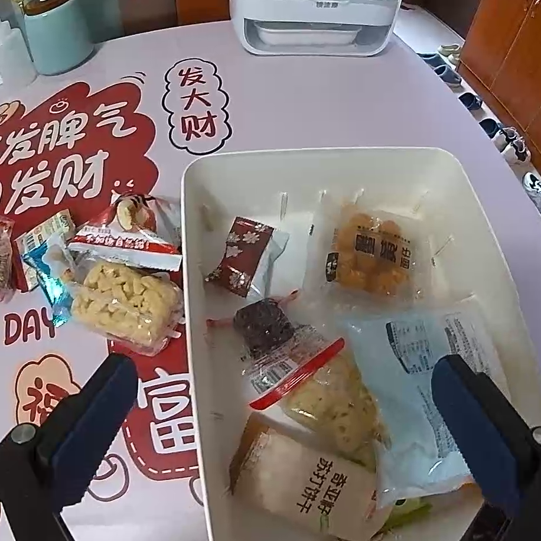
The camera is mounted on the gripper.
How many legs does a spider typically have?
A spider typically has eight legs.
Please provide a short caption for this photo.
Packaged snacks in a white bin on a table
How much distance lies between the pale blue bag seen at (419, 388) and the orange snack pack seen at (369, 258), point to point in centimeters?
The Euclidean distance from the pale blue bag seen at (419, 388) to the orange snack pack seen at (369, 258) measures 11.0 centimetres.
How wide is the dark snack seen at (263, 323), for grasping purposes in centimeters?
The real-world width of the dark snack seen at (263, 323) is close to 3.8 centimetres.
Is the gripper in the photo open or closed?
The gripper is open.
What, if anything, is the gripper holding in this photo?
Nothing
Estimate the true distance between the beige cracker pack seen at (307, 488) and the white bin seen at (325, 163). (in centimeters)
The actual distance between the beige cracker pack seen at (307, 488) and the white bin seen at (325, 163) is close to 25.4 centimetres.
